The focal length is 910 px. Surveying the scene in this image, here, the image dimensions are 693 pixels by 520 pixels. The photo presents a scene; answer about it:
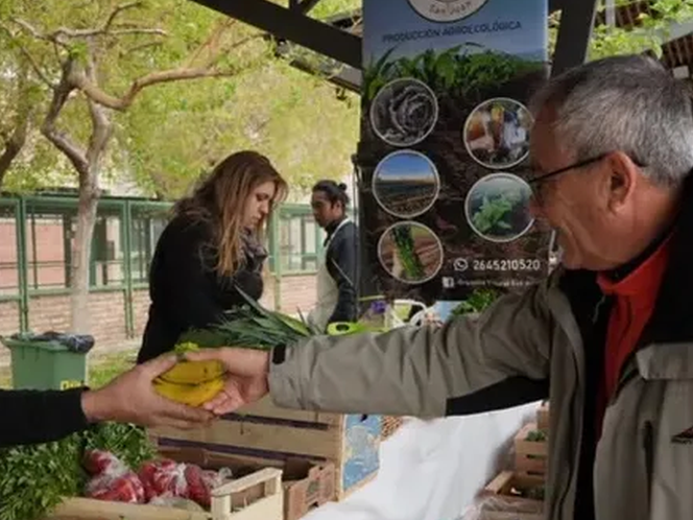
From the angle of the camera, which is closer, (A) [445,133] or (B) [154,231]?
(A) [445,133]

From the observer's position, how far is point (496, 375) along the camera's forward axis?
2.23 metres

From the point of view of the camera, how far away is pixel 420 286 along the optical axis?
445cm

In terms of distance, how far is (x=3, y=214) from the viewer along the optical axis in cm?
1332

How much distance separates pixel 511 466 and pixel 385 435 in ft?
7.29

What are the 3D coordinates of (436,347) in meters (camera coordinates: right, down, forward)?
(0.22, 0.21, 2.26)

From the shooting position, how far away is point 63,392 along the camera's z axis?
87.7 inches

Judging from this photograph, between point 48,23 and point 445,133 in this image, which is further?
point 48,23

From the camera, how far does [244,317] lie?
3185 millimetres

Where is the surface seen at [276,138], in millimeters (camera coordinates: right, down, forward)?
(-1246, -2140, 16040)

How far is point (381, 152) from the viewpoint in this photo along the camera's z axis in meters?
4.45

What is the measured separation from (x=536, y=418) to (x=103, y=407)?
426 cm

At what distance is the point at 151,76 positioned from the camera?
10.3 m

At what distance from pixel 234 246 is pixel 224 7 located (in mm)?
1862

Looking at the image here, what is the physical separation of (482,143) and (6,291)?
37.0 feet

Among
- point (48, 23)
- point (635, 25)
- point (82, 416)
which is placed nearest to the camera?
point (82, 416)

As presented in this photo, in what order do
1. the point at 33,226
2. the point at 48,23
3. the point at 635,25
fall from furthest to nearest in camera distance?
the point at 33,226, the point at 48,23, the point at 635,25

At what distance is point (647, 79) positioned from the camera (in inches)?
65.4

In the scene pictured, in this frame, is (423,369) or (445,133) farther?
(445,133)

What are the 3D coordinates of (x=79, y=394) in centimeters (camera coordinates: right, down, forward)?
(-66, 33, 223)

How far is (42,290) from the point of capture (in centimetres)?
1423

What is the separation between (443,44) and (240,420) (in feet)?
6.87

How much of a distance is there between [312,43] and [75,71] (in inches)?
229
